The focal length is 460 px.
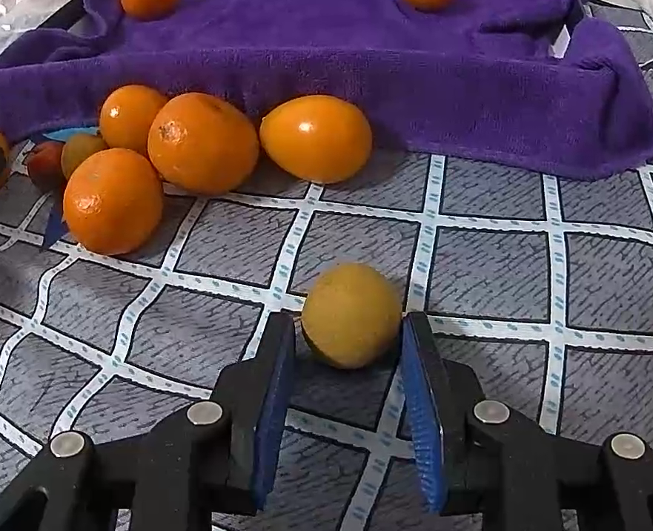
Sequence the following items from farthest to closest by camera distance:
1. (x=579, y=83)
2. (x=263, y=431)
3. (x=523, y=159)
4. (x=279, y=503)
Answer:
(x=523, y=159)
(x=579, y=83)
(x=279, y=503)
(x=263, y=431)

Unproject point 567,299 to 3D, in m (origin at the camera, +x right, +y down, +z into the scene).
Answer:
(0.072, 0.012, 0.123)

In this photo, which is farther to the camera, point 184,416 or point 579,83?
point 579,83

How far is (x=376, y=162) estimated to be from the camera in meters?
0.169

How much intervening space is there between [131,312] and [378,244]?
84 millimetres

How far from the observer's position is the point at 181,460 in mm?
69

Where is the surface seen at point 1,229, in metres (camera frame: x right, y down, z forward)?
(-0.152, -0.012, 0.174)

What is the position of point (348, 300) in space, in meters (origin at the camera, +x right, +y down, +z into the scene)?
(0.006, 0.009, 0.115)

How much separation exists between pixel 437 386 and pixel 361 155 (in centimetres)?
9.0

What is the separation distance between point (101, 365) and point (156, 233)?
0.182 feet

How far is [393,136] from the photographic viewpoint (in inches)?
6.56

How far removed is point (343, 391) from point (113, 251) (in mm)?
94

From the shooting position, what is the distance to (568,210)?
0.465 ft

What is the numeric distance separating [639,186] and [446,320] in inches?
3.84

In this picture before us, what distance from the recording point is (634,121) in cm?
13.9

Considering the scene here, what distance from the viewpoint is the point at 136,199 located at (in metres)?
0.147

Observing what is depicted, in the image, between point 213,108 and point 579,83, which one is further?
point 213,108

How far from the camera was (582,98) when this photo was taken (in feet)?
0.431

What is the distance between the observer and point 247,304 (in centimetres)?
14.0

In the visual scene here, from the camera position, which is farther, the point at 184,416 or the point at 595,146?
the point at 595,146

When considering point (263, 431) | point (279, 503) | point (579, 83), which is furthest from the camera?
point (579, 83)

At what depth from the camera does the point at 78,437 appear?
7.1 cm

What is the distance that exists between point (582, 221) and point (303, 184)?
0.102 meters
